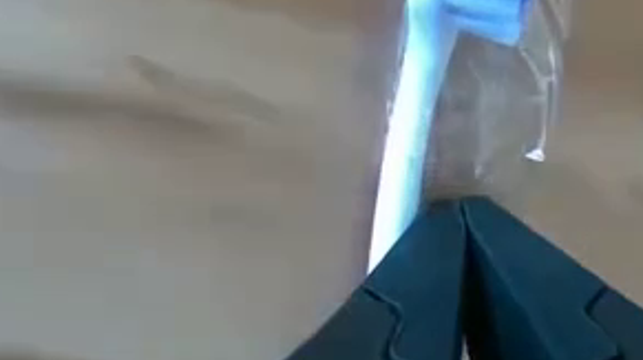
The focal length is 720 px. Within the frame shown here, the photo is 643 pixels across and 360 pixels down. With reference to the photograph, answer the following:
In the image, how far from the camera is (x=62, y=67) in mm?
95

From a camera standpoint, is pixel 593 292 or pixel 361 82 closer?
pixel 593 292

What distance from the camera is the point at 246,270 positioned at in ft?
0.342

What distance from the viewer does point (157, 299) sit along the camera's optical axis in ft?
0.341

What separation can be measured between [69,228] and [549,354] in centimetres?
6.6

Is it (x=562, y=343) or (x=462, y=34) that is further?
(x=462, y=34)

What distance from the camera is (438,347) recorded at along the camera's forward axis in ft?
0.208

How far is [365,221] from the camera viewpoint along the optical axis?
10.4 centimetres

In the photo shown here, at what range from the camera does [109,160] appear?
99mm

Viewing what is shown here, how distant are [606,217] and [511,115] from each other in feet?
0.075

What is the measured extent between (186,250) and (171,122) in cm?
1.8

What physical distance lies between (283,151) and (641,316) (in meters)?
0.052

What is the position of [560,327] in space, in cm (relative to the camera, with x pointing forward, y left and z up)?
(6.5, -2.2, -1.4)

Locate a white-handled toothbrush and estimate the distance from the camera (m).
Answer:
(454, 32), 0.097 m

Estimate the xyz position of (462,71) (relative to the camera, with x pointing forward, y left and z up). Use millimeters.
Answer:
(100, -20, 16)

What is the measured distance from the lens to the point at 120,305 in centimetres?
10.4

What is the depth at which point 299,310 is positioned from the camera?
10.6 cm
